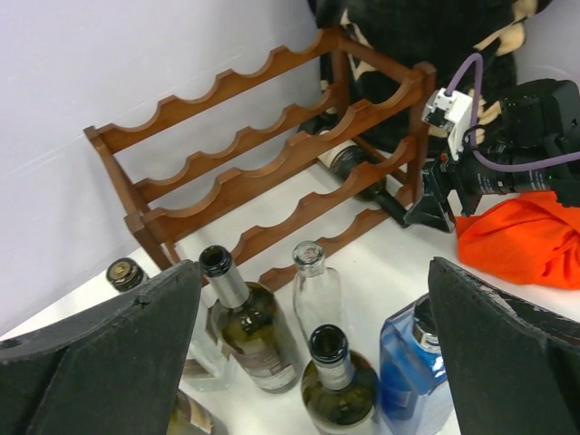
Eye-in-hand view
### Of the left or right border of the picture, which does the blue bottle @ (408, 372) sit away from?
left

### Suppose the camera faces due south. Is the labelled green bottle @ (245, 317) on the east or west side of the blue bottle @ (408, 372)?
east

